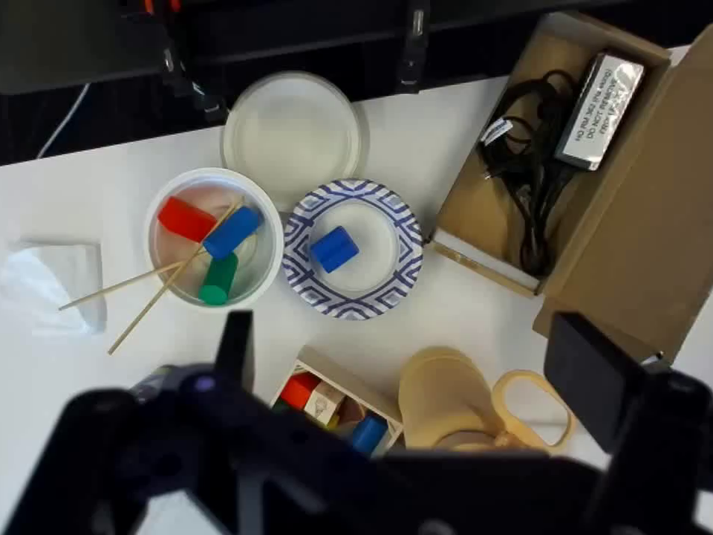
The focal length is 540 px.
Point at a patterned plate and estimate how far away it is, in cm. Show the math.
Position in the image: (354, 292)
Endpoints: (348, 318), (357, 180)
Span in the image = sqrt((357 - 348)^2 + (318 - 180)^2) = 138 px
Physical span: about 15.1 cm
Distance from the camera = focal length * physical span / span in the image = 540 * 15.1 / 138 = 59.1 cm
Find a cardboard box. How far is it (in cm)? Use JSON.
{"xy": [654, 216], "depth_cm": 48.8}
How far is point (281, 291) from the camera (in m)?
0.644
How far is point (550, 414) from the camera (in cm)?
62.0
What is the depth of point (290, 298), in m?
0.644
